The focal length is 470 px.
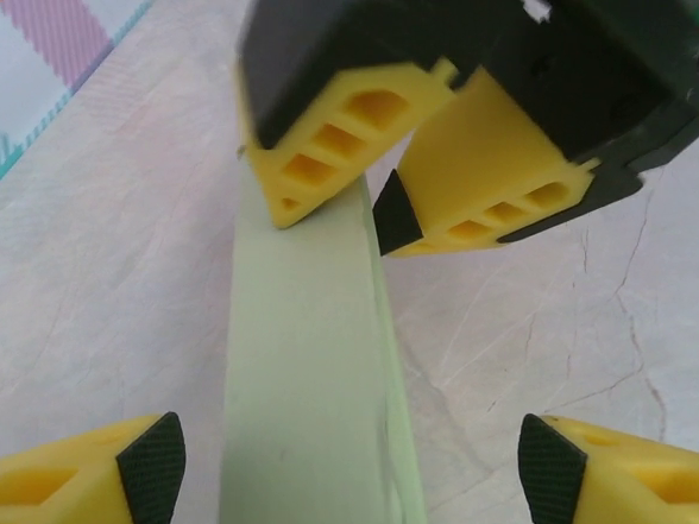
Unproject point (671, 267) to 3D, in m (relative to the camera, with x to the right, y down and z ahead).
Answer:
(0.143, 0.003, 0.206)

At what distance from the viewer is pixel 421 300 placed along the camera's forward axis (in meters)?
0.227

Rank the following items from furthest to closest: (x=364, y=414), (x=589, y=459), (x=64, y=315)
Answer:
(x=64, y=315) → (x=364, y=414) → (x=589, y=459)

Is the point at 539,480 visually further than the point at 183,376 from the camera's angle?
No

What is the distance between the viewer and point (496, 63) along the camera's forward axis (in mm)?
122

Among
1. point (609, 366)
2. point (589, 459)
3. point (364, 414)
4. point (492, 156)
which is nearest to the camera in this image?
point (589, 459)

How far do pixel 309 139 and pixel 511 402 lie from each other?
0.487 ft

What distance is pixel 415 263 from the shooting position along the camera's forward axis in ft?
0.789

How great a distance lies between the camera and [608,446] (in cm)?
7.3

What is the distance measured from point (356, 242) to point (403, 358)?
0.110 meters

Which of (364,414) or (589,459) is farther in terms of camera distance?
(364,414)

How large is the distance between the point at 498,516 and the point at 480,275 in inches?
4.14

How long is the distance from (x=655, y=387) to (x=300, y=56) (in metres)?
0.184

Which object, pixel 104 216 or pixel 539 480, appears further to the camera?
pixel 104 216

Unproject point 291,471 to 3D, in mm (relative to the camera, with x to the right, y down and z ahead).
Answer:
(-11, 39, 86)

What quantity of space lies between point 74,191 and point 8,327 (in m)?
0.116

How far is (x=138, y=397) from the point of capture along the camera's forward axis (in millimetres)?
233

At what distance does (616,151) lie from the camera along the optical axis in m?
0.096

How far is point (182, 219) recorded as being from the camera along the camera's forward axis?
30.5 centimetres

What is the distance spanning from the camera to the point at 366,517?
0.263ft

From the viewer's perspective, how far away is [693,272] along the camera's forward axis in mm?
202

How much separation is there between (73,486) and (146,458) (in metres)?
0.018

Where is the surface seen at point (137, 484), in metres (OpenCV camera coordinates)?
(-0.036, 0.038, 0.078)
